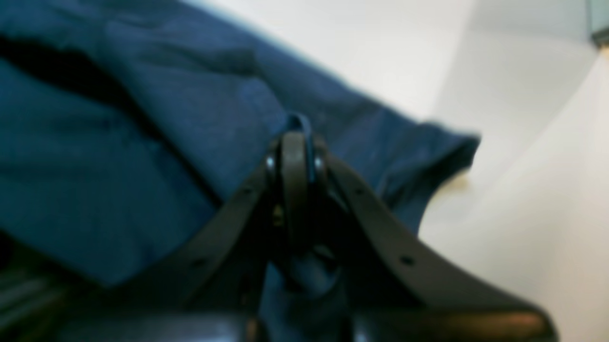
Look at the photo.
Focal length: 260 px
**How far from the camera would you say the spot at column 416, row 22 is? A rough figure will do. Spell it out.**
Two hundred twenty-one millimetres.

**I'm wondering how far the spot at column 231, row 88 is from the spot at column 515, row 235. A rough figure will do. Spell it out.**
Two hundred sixty-seven millimetres.

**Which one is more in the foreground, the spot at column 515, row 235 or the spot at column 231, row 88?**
The spot at column 231, row 88.

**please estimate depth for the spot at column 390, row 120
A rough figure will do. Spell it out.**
One hundred ninety-six millimetres.

